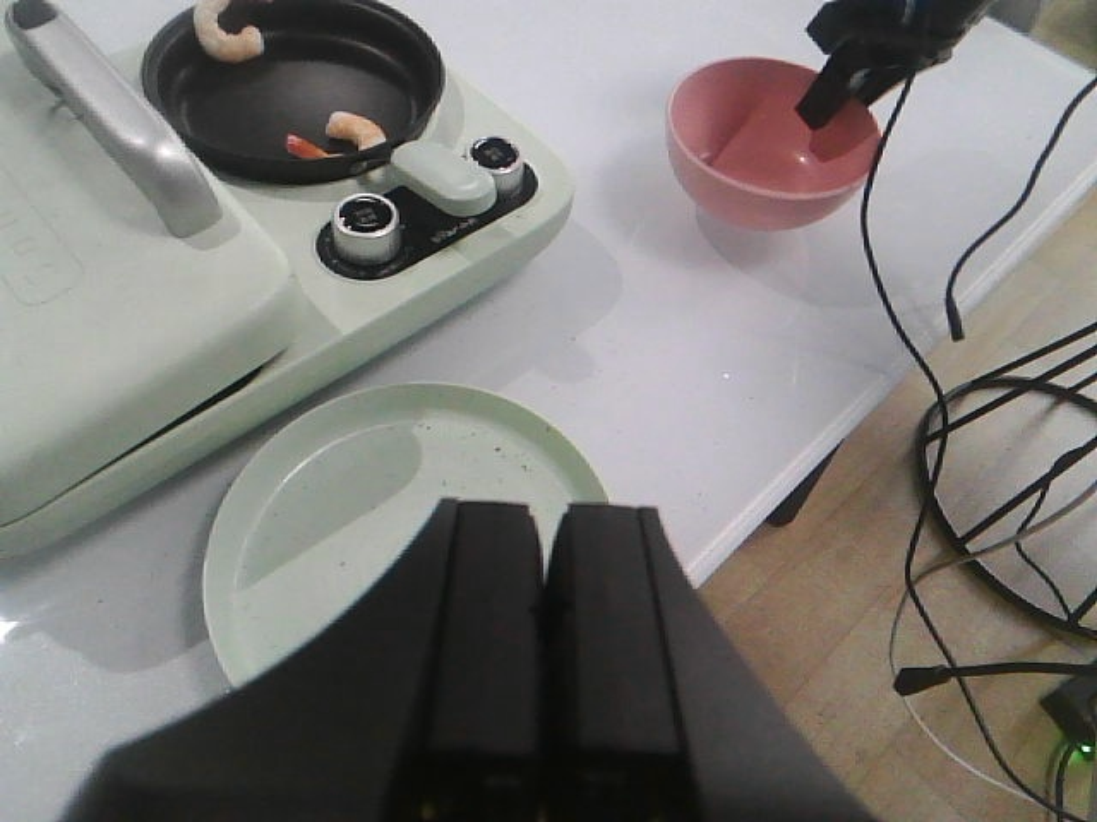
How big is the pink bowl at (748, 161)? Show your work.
Real size ≈ 13.3 cm
Edge pixels: (667, 143), (876, 143)
Size in pixels = 876 − 667 = 209 px
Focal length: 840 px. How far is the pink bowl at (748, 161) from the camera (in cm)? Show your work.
Distance = focal length × real size / size in pixels = 840 × 13.3 / 209 = 53.5 cm
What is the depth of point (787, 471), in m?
0.455
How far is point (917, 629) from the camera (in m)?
1.236
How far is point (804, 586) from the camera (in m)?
1.256
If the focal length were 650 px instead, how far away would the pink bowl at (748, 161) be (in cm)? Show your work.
Distance = focal length × real size / size in pixels = 650 × 13.3 / 209 = 41.4 cm
